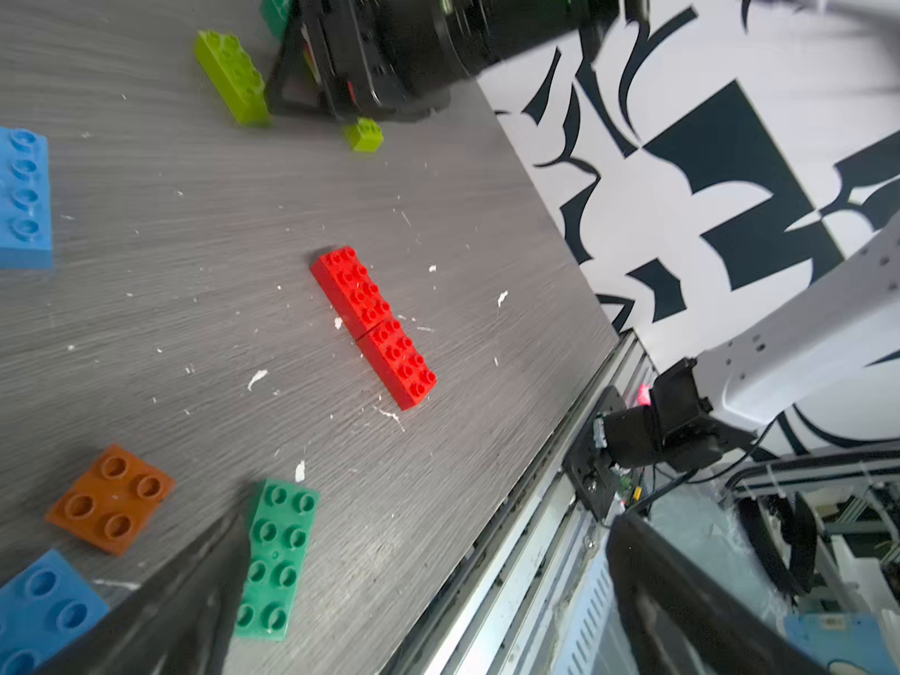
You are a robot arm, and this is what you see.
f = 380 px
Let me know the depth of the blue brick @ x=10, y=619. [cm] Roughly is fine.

13

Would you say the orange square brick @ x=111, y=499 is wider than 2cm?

yes

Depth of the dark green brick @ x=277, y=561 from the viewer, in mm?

189

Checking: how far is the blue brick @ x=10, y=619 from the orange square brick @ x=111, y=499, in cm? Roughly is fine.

4

